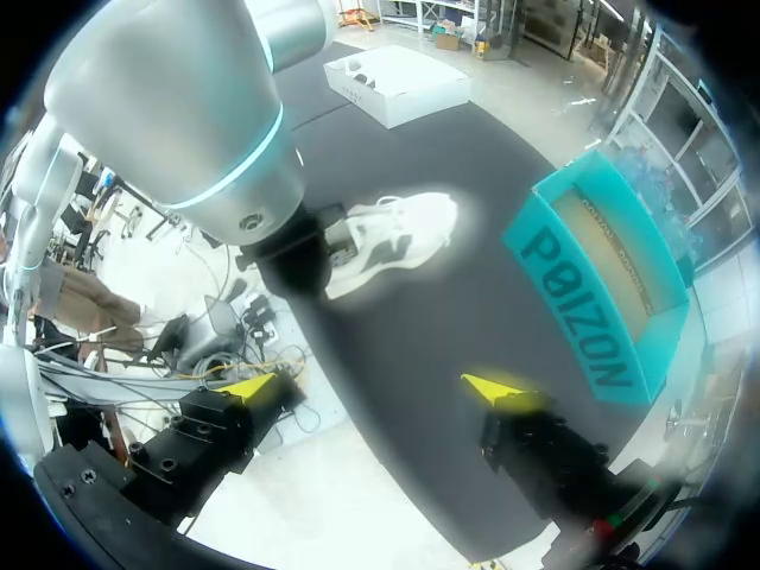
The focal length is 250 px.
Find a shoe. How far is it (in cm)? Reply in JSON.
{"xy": [399, 232], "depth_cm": 37.4}
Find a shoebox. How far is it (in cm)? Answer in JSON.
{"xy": [397, 83], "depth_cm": 51.7}
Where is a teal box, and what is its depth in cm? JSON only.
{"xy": [574, 273], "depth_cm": 28.2}
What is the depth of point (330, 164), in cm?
53.6
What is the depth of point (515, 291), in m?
0.40
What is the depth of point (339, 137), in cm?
56.4
